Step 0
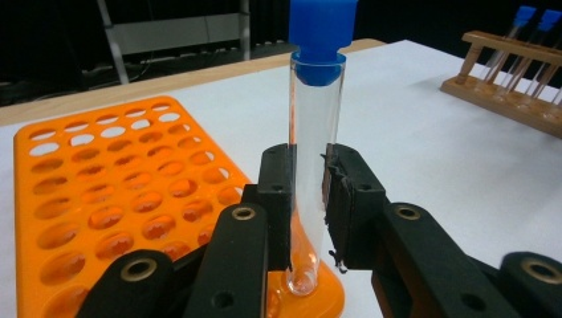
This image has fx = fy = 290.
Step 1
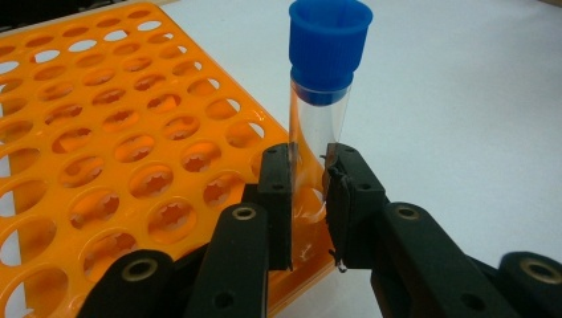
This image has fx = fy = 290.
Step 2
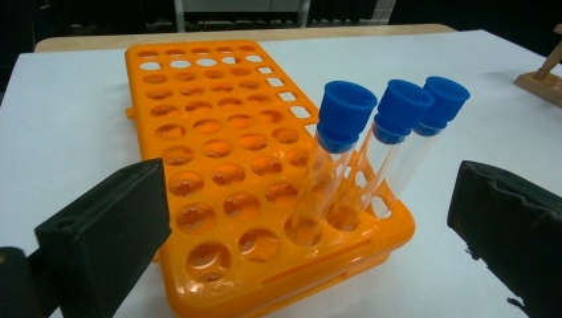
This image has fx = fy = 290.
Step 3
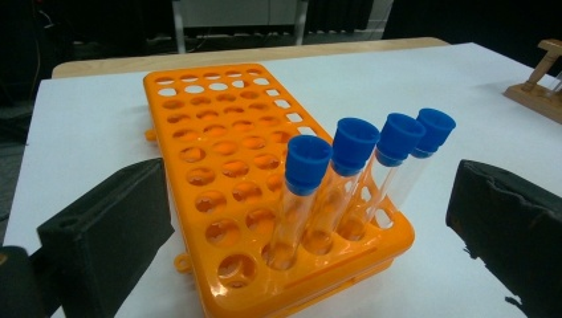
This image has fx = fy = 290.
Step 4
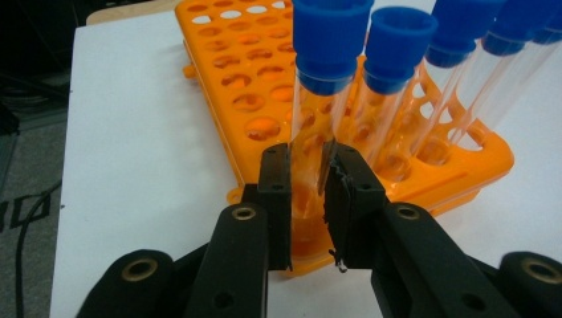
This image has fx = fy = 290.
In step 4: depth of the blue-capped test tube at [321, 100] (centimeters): 6.7
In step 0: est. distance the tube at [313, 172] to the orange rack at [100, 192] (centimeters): 15.8
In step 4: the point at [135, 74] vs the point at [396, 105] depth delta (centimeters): 17.5
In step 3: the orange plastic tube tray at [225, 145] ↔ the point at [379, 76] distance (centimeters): 33.2
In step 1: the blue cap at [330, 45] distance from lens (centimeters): 4.6
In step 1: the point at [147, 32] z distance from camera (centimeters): 19.9
